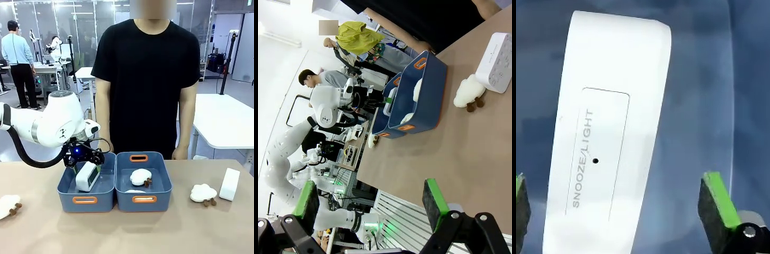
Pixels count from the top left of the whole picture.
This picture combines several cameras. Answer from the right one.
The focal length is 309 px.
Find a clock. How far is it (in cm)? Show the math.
Pixel: (605, 143)
Edge pixels: (555, 133), (653, 147)
Apparent size = √((653 - 555)² + (147 - 133)²) = 99 px
Actual size ≈ 4.7 cm
Depth = focal length × actual size / apparent size = 309 × 4.7 / 99 = 14.7 cm
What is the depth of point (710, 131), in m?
0.22
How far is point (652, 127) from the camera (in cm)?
14.3
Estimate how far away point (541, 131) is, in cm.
21.7
